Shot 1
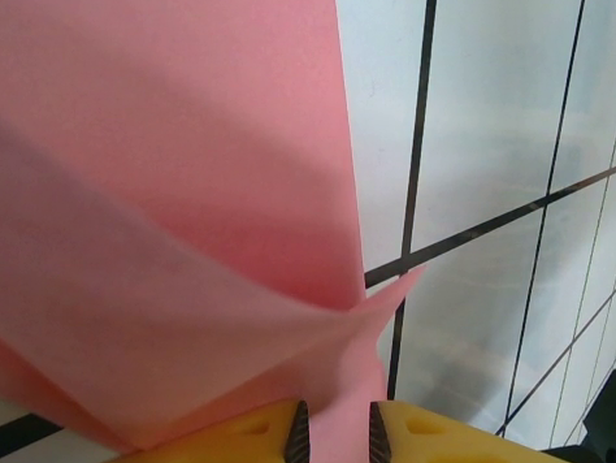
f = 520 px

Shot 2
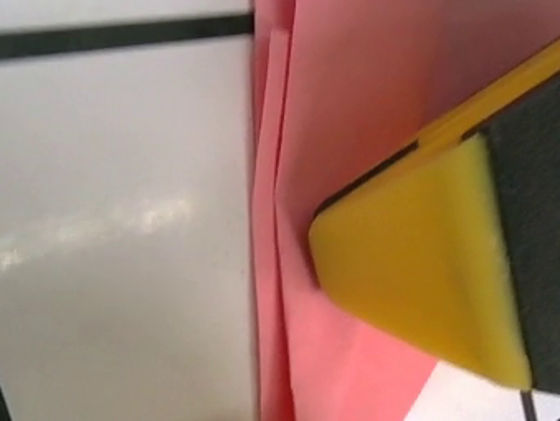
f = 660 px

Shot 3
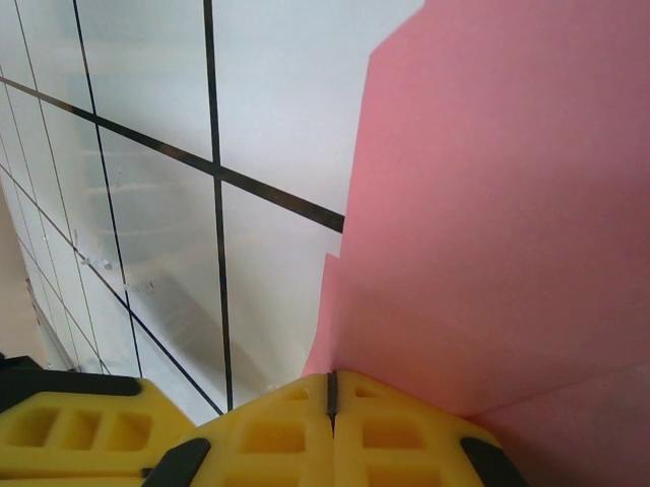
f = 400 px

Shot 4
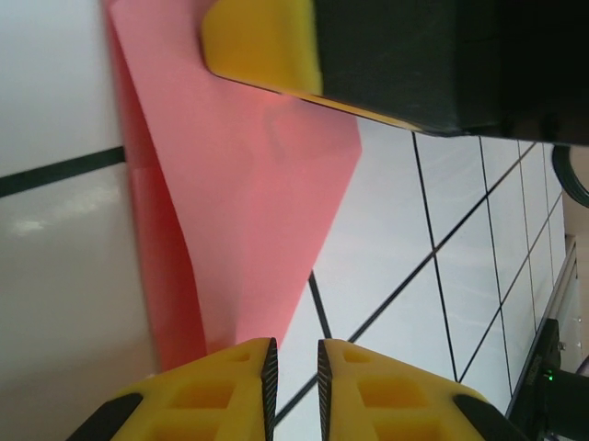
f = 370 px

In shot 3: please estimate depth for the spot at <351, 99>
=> 0.072m.
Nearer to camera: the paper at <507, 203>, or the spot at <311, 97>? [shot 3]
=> The paper at <507, 203>.
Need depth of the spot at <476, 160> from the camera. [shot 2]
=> 0.078m.
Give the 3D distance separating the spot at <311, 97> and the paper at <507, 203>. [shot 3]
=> 0.043m.
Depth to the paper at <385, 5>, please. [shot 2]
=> 0.125m.
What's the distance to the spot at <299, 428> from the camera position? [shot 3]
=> 0.070m.
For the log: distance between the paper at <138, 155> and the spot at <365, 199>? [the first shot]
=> 0.050m.
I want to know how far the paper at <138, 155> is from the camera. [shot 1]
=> 0.062m.
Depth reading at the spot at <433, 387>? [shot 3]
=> 0.075m.
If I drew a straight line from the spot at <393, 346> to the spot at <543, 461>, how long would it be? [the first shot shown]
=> 0.058m.
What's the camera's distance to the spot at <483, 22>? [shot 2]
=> 0.139m.
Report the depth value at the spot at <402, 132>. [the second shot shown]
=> 0.126m.
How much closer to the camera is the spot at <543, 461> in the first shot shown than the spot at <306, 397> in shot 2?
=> 0.044m.
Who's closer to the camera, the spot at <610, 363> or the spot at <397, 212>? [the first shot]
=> The spot at <397, 212>.
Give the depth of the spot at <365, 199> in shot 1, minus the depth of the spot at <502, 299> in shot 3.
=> 0.040m.
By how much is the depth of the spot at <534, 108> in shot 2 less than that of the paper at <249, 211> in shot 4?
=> 0.043m.
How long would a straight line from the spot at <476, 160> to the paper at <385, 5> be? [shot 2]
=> 0.058m.
